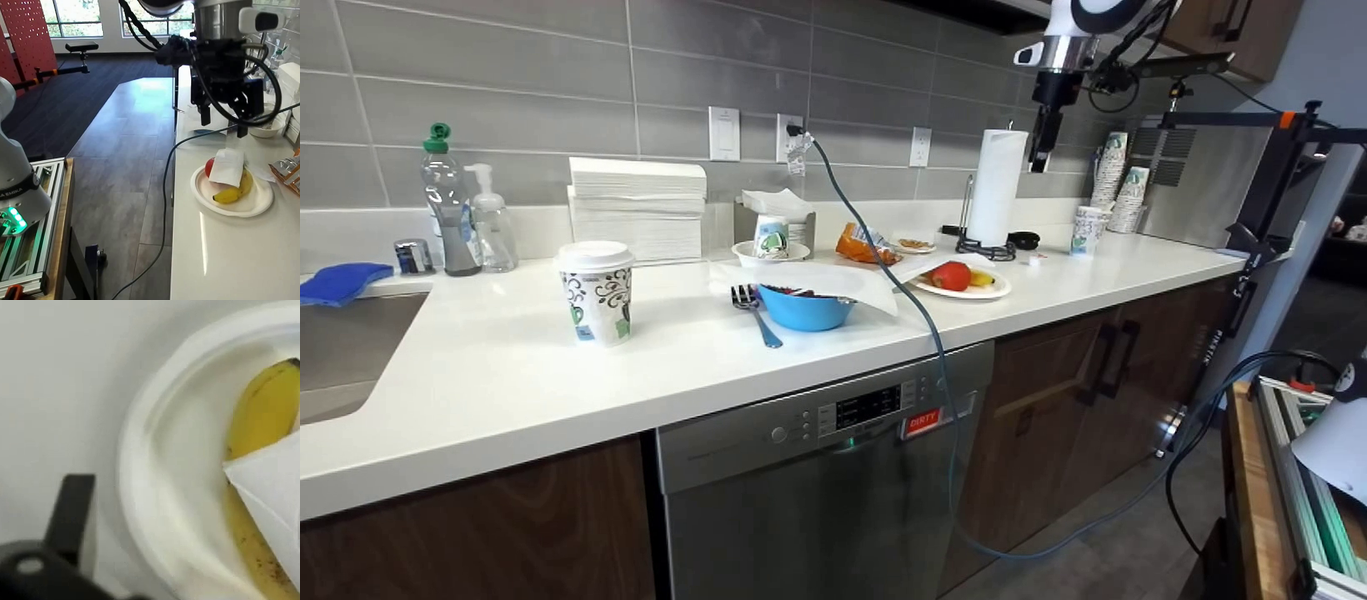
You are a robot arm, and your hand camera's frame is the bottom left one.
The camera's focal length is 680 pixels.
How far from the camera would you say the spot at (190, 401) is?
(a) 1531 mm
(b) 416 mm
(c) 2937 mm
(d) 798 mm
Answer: (b) 416 mm
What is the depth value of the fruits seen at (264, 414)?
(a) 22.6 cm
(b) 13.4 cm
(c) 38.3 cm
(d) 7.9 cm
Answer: (c) 38.3 cm
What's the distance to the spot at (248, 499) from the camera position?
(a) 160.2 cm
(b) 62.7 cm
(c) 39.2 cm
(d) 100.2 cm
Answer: (c) 39.2 cm
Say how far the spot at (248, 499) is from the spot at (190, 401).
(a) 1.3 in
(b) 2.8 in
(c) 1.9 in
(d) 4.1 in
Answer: (b) 2.8 in
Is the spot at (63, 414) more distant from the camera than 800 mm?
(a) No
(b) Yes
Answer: (a) No
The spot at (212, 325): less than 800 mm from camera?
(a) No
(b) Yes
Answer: (b) Yes
